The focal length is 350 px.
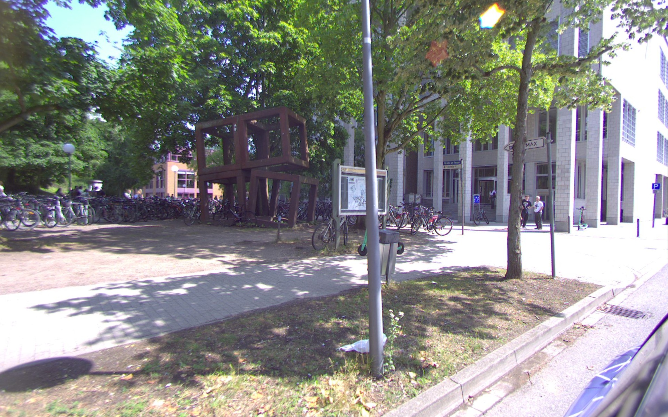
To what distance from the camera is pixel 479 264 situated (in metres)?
7.62

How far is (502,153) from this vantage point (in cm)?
2503

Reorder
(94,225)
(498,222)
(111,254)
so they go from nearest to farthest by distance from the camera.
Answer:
(111,254) < (94,225) < (498,222)

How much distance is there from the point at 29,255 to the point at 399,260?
24.8 ft

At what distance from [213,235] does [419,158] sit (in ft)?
96.7

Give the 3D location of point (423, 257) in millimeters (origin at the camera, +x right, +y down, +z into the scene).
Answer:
(2269, 1224, 8320)

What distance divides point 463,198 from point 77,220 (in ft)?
68.2

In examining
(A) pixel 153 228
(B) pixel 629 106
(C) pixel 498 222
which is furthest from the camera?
(B) pixel 629 106

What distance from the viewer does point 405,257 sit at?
8106mm

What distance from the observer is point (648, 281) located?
270 inches

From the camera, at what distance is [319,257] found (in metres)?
7.86

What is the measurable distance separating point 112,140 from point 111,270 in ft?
146

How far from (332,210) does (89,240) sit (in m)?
6.60

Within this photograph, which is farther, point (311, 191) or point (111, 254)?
point (311, 191)

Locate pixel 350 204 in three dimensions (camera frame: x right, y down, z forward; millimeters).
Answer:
(561, -5, 9092)

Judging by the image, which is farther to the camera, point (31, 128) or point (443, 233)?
point (31, 128)

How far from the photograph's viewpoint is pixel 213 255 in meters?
7.68

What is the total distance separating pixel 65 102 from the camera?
8298 mm

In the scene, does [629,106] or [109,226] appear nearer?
[109,226]

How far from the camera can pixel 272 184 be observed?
52.9 ft

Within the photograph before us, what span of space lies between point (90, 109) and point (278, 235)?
6.24 m

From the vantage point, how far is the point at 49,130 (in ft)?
89.5

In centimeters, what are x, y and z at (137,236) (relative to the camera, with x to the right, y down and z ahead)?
(-585, 93, 1053)
